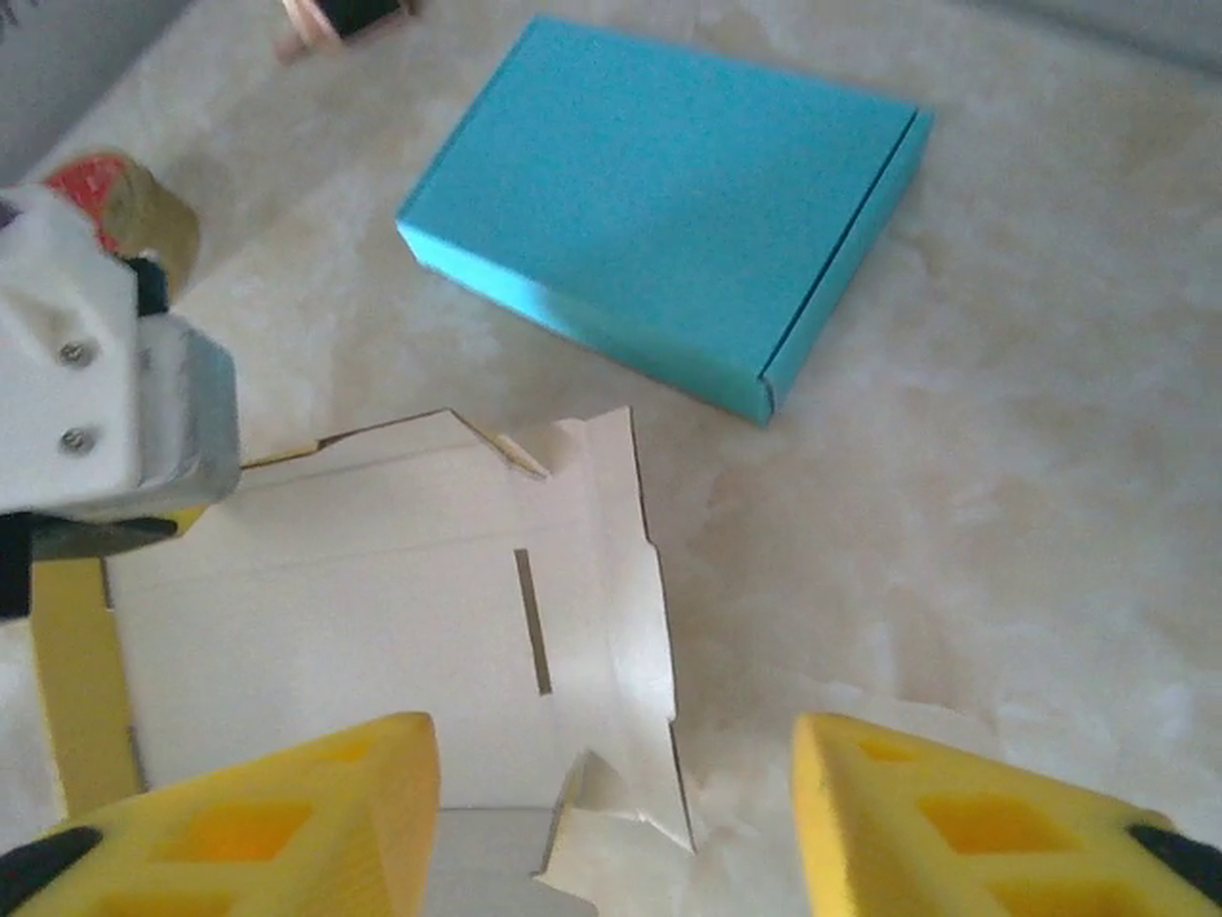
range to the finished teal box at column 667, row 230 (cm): 30.3
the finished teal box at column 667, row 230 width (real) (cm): 13.9
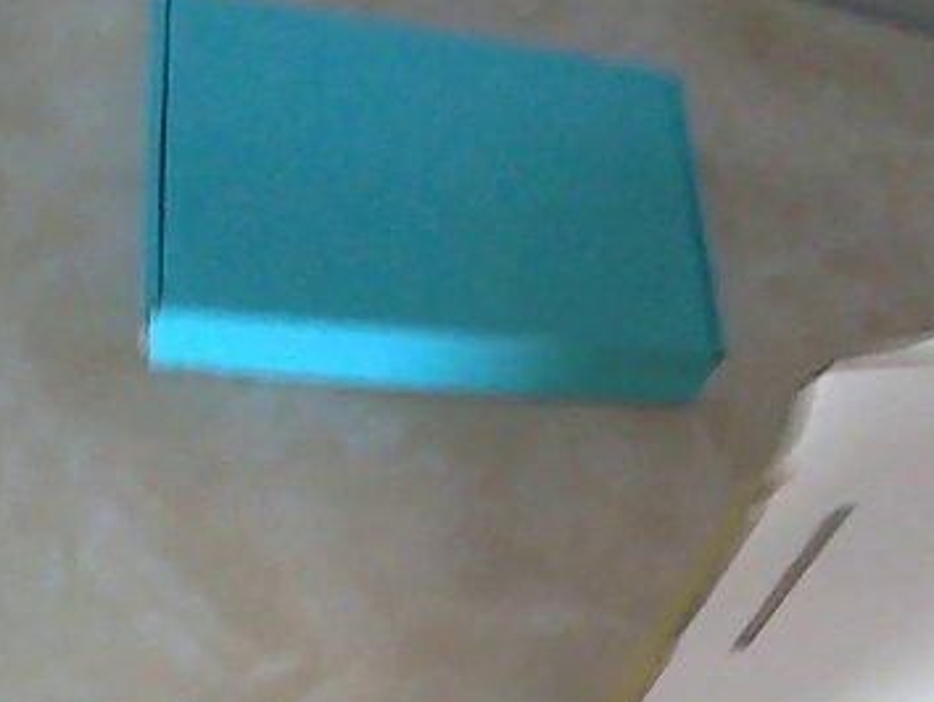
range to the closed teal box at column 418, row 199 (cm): 35.6
